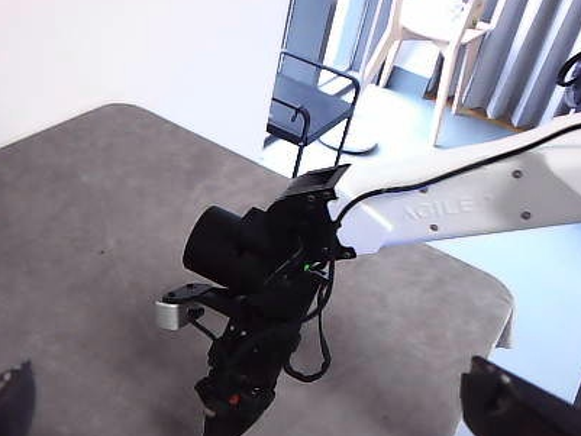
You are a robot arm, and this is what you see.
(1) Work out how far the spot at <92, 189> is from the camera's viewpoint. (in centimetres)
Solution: about 97.7 cm
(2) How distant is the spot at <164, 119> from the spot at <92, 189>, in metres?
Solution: about 0.269 m
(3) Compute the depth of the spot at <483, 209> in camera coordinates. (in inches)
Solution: about 19.1 in
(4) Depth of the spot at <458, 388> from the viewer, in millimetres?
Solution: about 797 mm
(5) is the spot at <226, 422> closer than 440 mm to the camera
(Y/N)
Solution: N
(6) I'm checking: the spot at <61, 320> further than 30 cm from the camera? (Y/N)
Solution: Y
